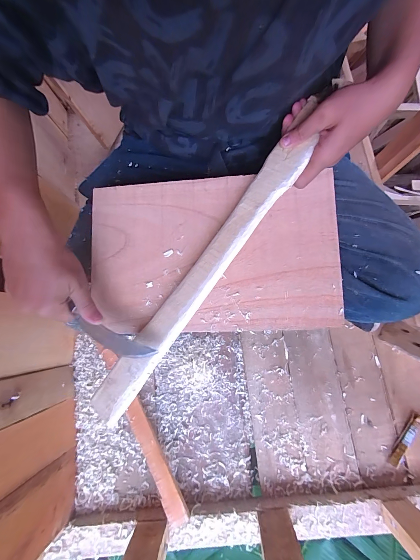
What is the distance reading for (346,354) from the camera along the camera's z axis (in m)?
0.536

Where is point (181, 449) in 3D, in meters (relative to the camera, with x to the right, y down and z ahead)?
(-0.052, 0.318, 0.512)

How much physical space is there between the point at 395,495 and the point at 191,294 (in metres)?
0.492

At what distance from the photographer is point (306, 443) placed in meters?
0.498

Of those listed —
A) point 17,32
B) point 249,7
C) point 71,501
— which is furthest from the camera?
point 71,501

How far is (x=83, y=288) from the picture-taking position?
0.318 m

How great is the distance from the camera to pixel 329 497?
18.09 inches

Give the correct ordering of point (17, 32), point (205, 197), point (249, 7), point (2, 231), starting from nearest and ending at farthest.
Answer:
1. point (249, 7)
2. point (17, 32)
3. point (2, 231)
4. point (205, 197)

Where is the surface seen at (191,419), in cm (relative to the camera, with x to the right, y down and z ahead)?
(-3.4, 26.8, 52.1)

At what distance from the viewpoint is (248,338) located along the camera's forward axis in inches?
21.38

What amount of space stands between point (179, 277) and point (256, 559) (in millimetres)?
1520

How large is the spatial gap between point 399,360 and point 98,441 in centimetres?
59.9

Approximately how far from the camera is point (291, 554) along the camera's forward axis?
368 mm

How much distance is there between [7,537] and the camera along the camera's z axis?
350mm

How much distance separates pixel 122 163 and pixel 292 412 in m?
0.547

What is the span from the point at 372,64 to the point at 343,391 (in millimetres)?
521

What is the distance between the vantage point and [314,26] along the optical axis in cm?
20.6

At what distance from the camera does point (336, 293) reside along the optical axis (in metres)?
0.320

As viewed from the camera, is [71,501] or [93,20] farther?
[71,501]

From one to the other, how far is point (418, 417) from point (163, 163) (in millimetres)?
638

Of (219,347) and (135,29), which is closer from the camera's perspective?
(135,29)

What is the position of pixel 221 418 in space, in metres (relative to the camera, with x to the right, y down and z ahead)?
(0.023, 0.267, 0.522)

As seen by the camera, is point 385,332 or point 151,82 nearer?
point 151,82
